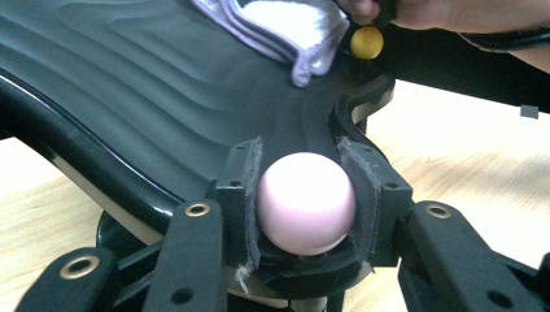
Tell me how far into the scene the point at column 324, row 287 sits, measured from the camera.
around 9 cm

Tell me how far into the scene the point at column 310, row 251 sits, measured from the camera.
around 9 cm

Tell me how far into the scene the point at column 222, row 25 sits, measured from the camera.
around 26 cm

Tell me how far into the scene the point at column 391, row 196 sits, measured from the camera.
around 8 cm

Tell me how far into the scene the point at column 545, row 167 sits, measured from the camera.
around 31 cm

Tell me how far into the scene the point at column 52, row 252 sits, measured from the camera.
around 25 cm

